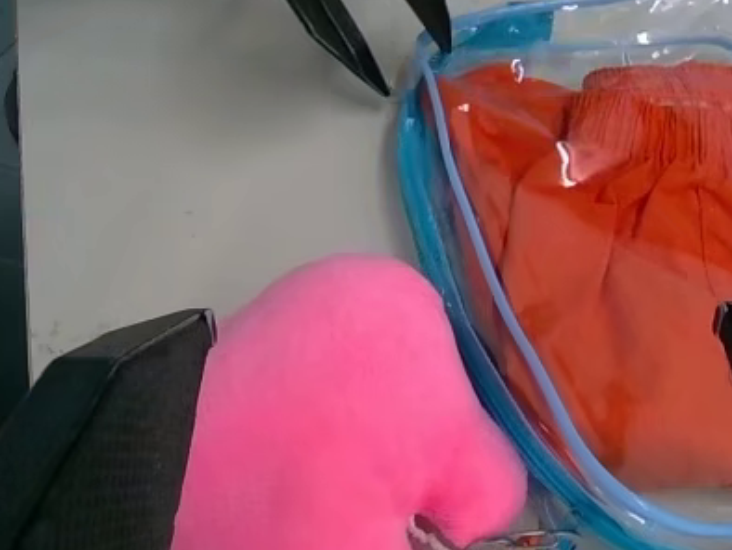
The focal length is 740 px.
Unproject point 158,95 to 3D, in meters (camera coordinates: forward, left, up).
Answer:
(0.319, 0.087, 0.076)

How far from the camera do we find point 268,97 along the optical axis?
12.60 inches

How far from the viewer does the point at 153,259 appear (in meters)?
0.267

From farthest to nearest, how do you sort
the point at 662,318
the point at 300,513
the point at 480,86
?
the point at 480,86 > the point at 662,318 > the point at 300,513

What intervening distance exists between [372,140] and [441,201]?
0.059 m

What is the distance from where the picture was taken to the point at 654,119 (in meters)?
0.274

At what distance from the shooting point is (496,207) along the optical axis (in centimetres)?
25.1

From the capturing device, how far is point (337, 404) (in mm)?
178

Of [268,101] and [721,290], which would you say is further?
[268,101]

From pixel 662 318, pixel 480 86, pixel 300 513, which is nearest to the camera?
pixel 300 513

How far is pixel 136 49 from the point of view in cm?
33.6

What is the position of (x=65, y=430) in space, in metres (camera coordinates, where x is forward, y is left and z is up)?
(0.068, 0.027, -0.014)

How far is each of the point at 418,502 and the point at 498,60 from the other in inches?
8.23

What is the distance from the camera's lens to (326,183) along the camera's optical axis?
11.42 inches

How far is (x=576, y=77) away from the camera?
0.329m

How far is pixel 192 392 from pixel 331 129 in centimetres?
22.6

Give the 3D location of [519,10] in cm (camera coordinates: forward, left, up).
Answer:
(33.1, -7.1, 12.3)

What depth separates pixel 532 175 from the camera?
258mm

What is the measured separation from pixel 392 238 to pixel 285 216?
0.042 m

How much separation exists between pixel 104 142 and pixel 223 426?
0.170m

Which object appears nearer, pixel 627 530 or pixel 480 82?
pixel 627 530

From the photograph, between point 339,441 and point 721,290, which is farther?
point 721,290

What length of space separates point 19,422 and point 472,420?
14.1 cm
